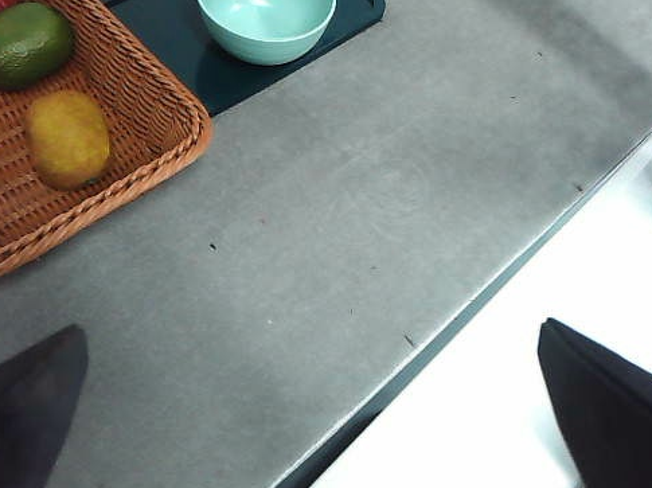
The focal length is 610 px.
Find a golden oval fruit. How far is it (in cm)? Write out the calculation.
Pixel: (67, 137)
Opposite edges: (56, 92), (81, 184)
Span in pixels = sqrt((81 - 56)^2 + (184 - 92)^2) = 95 px
Actual span: about 6.7 cm
Depth = focal length * actual span / span in pixels = 610 * 6.7 / 95 = 43.0 cm
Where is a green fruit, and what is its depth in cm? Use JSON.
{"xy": [18, 45], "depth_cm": 45.2}
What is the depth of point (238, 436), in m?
0.39
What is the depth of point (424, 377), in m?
0.42
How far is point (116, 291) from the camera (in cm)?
42.3
